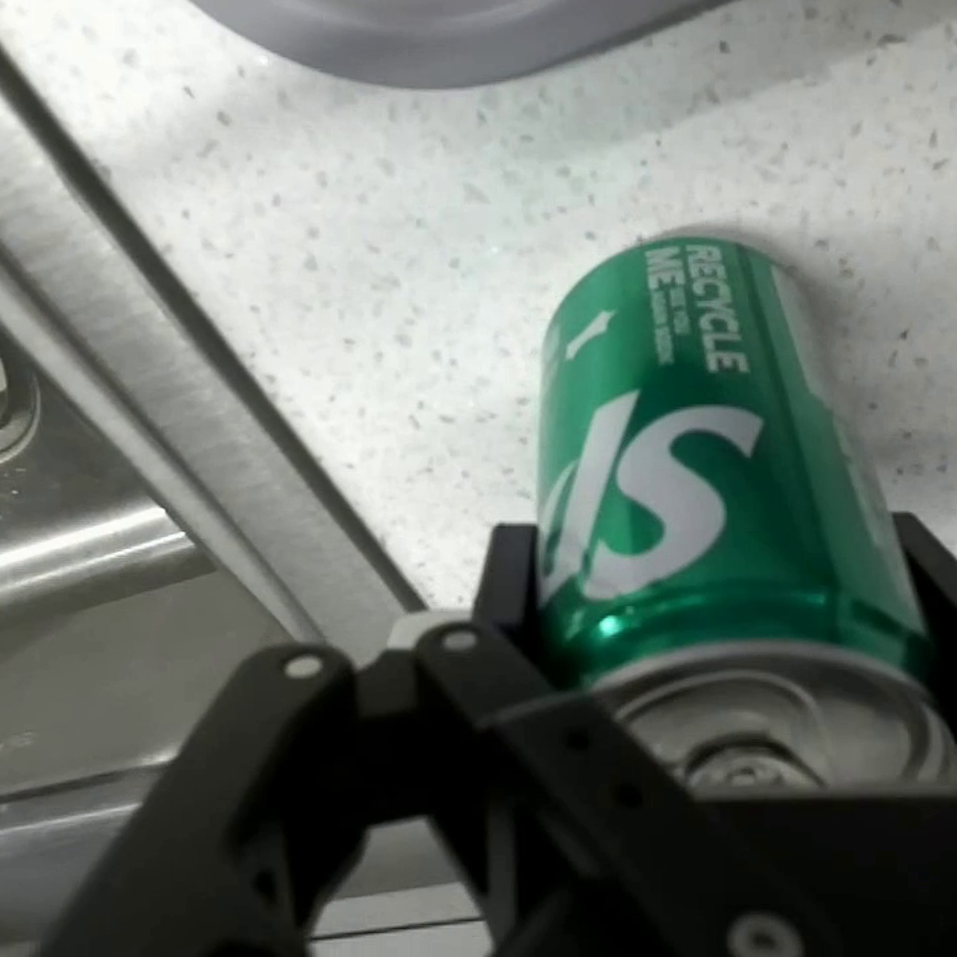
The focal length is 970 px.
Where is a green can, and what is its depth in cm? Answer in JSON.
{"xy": [718, 556], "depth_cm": 12.9}
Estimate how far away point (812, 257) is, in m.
0.194
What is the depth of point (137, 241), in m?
0.203
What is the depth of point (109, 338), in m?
0.218
